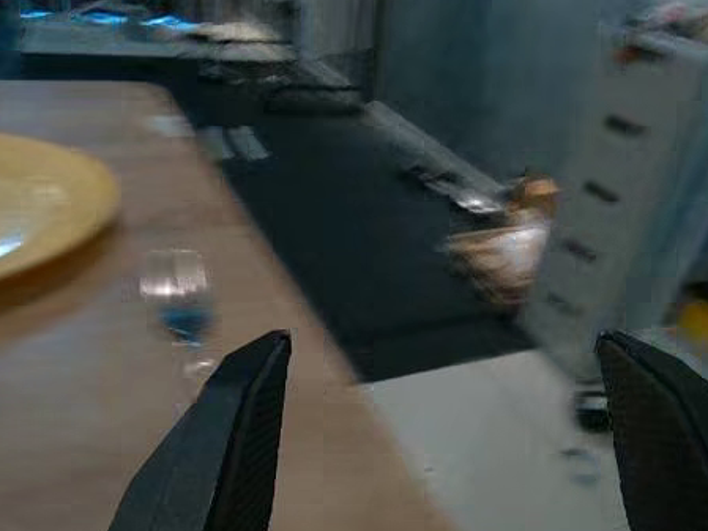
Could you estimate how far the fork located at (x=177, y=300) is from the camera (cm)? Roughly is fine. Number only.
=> 29
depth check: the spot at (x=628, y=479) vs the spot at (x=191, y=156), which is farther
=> spot at (x=191, y=156)
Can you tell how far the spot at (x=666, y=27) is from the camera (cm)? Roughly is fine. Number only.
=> 114
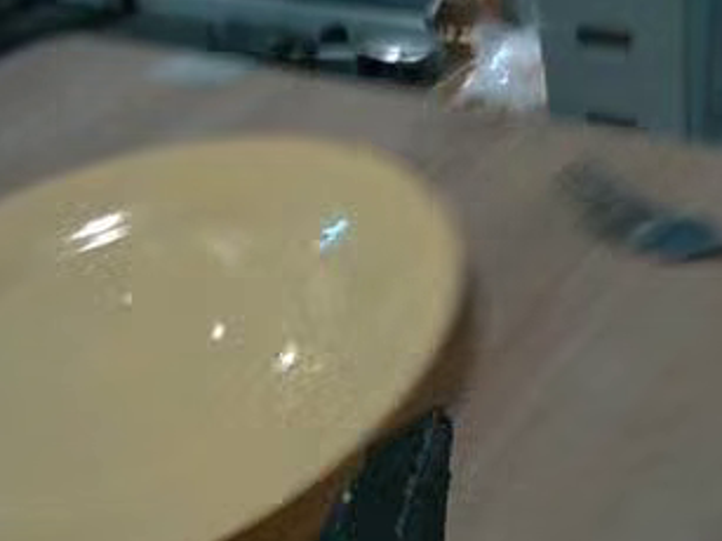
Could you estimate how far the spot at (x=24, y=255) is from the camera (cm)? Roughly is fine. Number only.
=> 32
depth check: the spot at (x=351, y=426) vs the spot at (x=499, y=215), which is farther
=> spot at (x=499, y=215)
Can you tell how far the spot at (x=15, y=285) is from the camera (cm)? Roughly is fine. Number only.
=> 31
